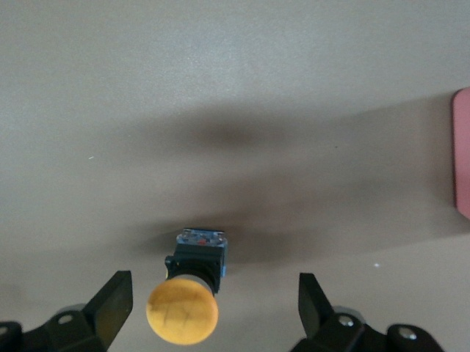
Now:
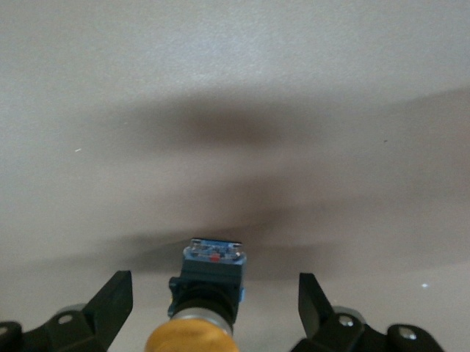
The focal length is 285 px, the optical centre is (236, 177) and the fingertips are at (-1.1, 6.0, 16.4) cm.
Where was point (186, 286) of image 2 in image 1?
[178, 263]
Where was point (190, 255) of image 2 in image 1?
[182, 240]
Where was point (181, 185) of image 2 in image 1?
[174, 184]
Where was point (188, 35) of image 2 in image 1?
[178, 67]
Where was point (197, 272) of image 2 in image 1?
[188, 252]
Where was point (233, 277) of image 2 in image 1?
[216, 256]
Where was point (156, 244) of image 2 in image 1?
[155, 233]
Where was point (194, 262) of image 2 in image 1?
[185, 245]
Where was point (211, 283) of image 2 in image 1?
[199, 260]
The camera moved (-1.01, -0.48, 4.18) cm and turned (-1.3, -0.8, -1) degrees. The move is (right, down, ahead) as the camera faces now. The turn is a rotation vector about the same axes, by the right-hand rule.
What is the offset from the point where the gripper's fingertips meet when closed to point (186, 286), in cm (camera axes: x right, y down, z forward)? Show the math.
In image 1: (178, 263)
Lens distortion: small
With the camera's turn undone = (178, 263) rotated by (1.3, 0.8, 1) degrees = (181, 255)
Disparity in y = 255 - 286 = -31 px
Pixels from centre = 255 - 177 = 78 px
Depth = (focal length * move down - pixels from centre * move ahead) / disparity = (285 * (-0.48) - 78 * 4.18) / (-31) = (-136.8 - 326.04) / (-31) = -462.84 / (-31) = 14.9 cm
Right of the camera = (x - centre x) * depth / focal length = (186 - 236) * 14.9 / 285 = -2.6 cm
Down from the camera = (y - centre y) * depth / focal length = (286 - 177) * 14.9 / 285 = 5.7 cm
Offset = (right, down, depth) - fingertips = (-2.6, 5.7, 14.9) - (-1.1, 6.0, 16.4) = (-1.5, -0.3, -1.5) cm
Between the fingers? yes
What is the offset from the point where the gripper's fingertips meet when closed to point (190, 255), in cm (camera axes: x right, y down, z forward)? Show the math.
In image 1: (182, 240)
Lens distortion: small
With the camera's turn undone = (182, 240) rotated by (1.3, 0.8, 1) degrees = (185, 232)
Disparity in y = 232 - 255 = -23 px
Pixels from centre = 232 - 177 = 55 px
Depth = (focal length * move down - pixels from centre * move ahead) / disparity = (285 * (-0.48) - 55 * 4.18) / (-23) = (-136.8 - 229.9) / (-23) = -366.7 / (-23) = 15.9 cm
Right of the camera = (x - centre x) * depth / focal length = (190 - 236) * 15.9 / 285 = -2.6 cm
Down from the camera = (y - centre y) * depth / focal length = (255 - 177) * 15.9 / 285 = 4.4 cm
Offset = (right, down, depth) - fingertips = (-2.6, 4.4, 15.9) - (-1.1, 6.0, 16.4) = (-1.5, -1.6, -0.5) cm
Between the fingers? maybe
